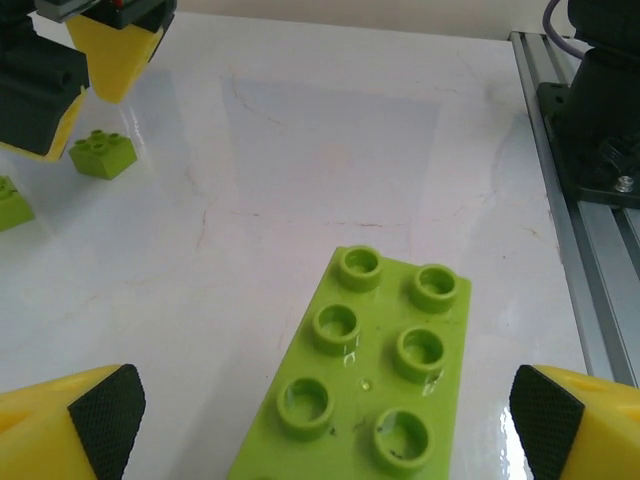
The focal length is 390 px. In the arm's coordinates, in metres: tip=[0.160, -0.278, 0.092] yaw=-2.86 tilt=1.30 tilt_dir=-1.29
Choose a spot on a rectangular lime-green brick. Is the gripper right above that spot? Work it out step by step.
Rectangular lime-green brick: at (365, 384)
Going straight down, the gripper lands at: (327, 385)
Offset right in the image ~ 0.007 m
Offset up in the image ~ -0.011 m
Image right, in the arm's axes = (cos(yaw), sin(yaw)) = (cos(-2.86), sin(-2.86)) = (-0.961, -0.278)
Image up, in the arm's axes = (-sin(yaw), cos(yaw)) = (0.278, -0.961)
Move = offset right * image right + offset up * image up = 0.007 * (-0.961, -0.278) + (-0.011) * (0.278, -0.961) = (-0.010, 0.009) m
New position = tip + move = (0.160, -0.278) + (-0.010, 0.009) = (0.150, -0.269) m
Distance to move = sqrt((-0.010)**2 + 0.009**2) = 0.013 m
Lined up (within 0.02 m)? 0.013 < 0.02, so yes
